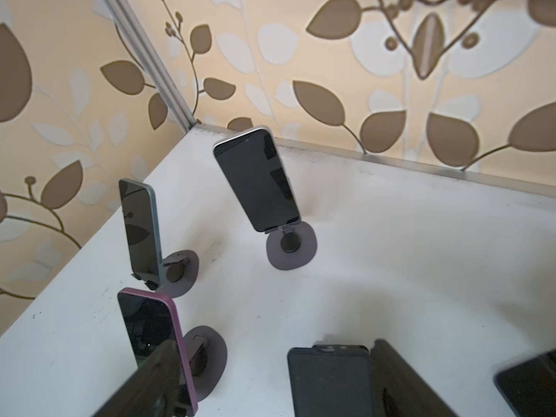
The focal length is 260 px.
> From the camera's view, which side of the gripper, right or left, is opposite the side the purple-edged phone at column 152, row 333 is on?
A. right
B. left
A.
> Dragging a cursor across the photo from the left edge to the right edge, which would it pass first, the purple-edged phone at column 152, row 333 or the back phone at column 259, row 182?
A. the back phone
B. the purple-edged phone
B.
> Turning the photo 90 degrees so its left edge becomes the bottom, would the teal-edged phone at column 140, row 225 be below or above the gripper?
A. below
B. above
A.
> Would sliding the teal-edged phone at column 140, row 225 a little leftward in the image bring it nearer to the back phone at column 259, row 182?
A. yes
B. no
B.
